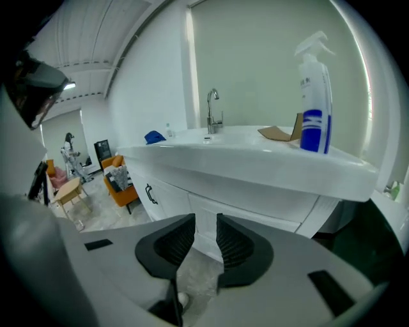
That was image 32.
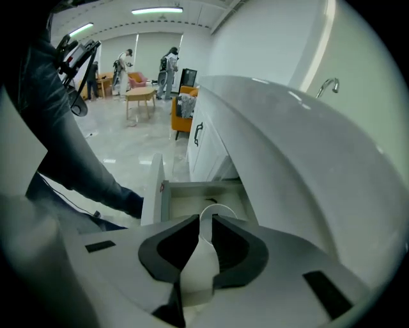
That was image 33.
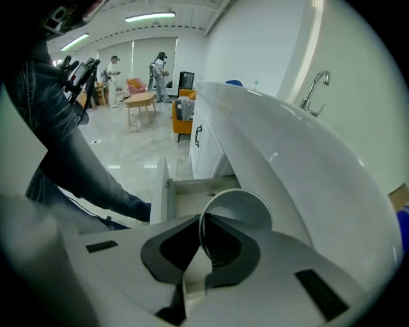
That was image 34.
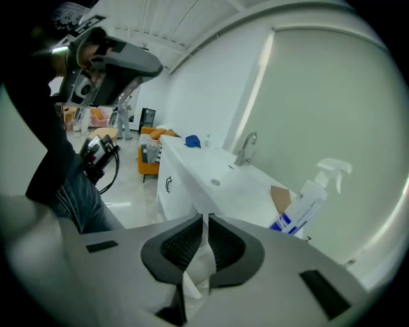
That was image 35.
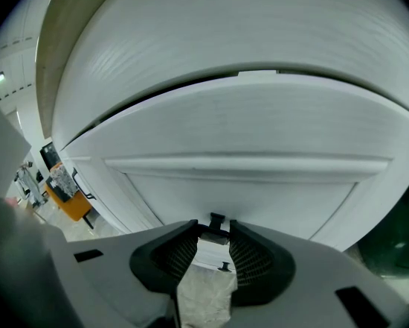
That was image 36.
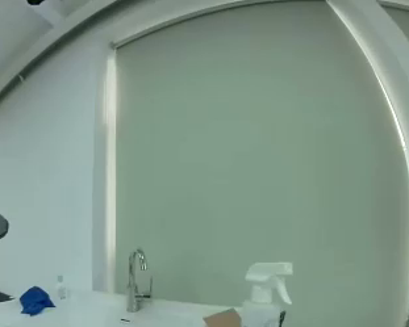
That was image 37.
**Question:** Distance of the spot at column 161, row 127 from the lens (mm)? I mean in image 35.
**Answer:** 2330 mm

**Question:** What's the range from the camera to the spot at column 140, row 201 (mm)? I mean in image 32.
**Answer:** 1132 mm

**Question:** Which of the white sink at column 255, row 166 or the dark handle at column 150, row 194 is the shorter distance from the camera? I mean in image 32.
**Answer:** the white sink

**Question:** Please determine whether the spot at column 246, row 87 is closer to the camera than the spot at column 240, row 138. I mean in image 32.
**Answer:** nope

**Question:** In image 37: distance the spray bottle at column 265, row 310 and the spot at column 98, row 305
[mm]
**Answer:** 728 mm

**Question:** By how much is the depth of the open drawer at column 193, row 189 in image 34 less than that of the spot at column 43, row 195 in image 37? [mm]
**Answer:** 646 mm

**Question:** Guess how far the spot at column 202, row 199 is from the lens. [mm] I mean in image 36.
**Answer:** 104 mm

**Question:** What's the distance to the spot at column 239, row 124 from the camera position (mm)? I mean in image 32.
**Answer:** 691 mm

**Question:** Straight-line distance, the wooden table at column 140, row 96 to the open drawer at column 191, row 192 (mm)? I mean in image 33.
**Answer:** 1814 mm

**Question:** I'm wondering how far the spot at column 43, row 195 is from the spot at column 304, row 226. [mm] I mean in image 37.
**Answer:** 1381 mm

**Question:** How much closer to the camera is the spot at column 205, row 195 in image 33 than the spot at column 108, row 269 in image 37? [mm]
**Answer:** 556 mm

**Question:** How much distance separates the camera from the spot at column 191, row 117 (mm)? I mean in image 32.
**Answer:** 791 mm

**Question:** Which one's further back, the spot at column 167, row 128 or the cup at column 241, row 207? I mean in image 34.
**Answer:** the spot at column 167, row 128

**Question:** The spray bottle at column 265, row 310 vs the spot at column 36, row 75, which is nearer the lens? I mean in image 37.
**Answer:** the spray bottle at column 265, row 310

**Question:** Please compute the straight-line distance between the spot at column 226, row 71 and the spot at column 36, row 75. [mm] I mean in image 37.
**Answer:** 1620 mm

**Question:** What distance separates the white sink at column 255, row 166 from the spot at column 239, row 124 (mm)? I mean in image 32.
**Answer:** 696 mm

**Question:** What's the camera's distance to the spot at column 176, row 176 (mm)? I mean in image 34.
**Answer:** 942 mm

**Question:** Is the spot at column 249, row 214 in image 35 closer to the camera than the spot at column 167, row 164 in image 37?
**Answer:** yep

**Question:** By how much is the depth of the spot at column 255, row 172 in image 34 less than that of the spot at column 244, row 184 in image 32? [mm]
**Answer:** 37 mm

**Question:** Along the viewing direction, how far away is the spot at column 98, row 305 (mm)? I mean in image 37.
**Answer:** 587 mm

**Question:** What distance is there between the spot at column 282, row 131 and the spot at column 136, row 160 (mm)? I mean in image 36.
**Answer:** 122 mm

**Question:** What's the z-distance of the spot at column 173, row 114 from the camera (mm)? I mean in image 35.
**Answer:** 2083 mm

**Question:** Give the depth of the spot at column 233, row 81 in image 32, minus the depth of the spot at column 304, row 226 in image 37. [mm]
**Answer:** -264 mm

